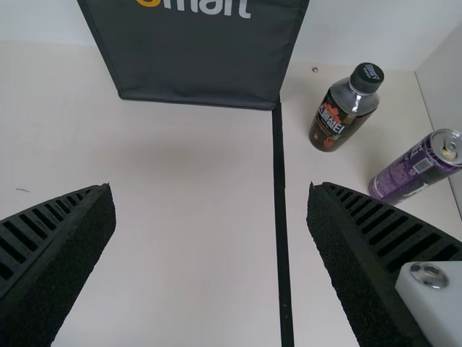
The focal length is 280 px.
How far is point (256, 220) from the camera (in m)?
0.45
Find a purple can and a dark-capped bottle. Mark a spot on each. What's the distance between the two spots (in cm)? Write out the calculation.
Purple can: pixel (415, 171), depth ≈ 37.9 cm
Dark-capped bottle: pixel (338, 119), depth ≈ 42.7 cm
Gap in the image plane ≈ 11.7 cm
Depth gap = 42.7 - 37.9 = 4.8 cm
Total distance = sqrt(gap in the image plane^2 + depth gap^2) = sqrt(11.7^2 + 4.8^2) = 12.6 cm
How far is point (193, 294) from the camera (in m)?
0.40
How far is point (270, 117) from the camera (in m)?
0.54
